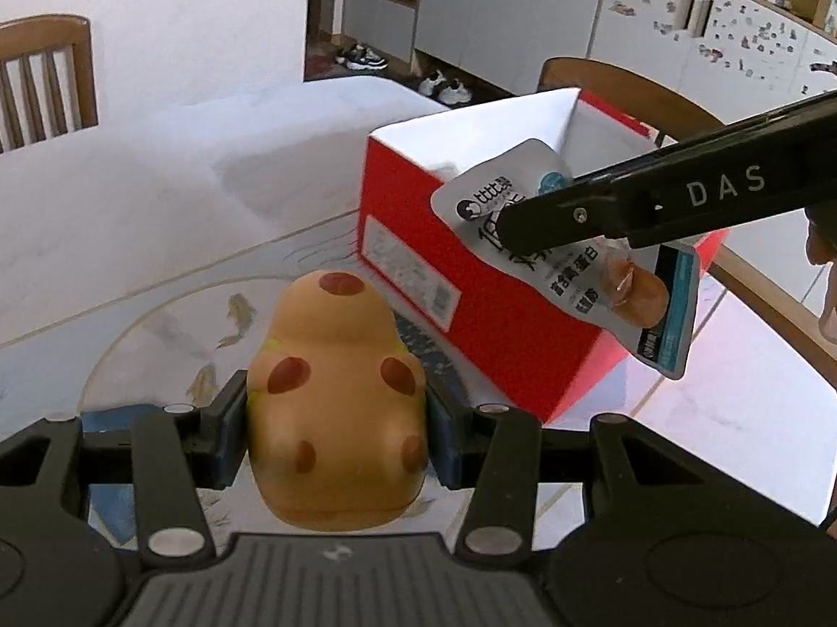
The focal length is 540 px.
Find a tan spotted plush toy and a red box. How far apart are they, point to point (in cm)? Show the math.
Tan spotted plush toy: at (335, 394), depth ≈ 11.0 cm
Red box: at (486, 329), depth ≈ 33.3 cm
Offset in the image plane ≈ 9.6 cm
Depth offset = 33.3 - 11.0 = 22.3 cm
Total distance = √(offset in the image plane² + depth offset²) = √(9.6² + 22.3²) = 24.3 cm
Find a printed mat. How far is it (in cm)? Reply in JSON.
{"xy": [16, 387], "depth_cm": 29.7}
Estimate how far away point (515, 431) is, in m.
0.09
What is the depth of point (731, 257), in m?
1.69
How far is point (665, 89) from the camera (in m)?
0.81
